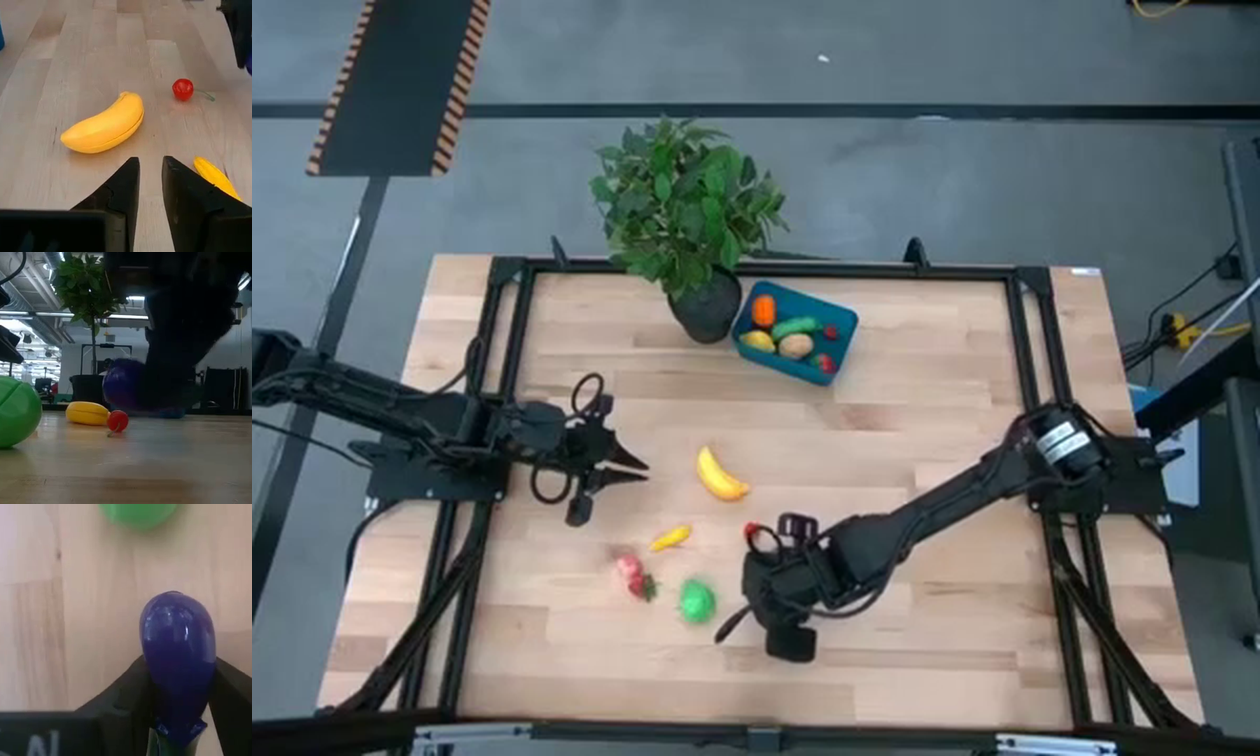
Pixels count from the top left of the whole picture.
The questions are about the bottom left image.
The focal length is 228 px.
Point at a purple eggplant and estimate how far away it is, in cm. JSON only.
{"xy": [178, 655], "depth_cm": 8.2}
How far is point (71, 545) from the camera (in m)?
0.145
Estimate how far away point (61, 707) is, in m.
0.140
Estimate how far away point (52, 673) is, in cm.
14.2
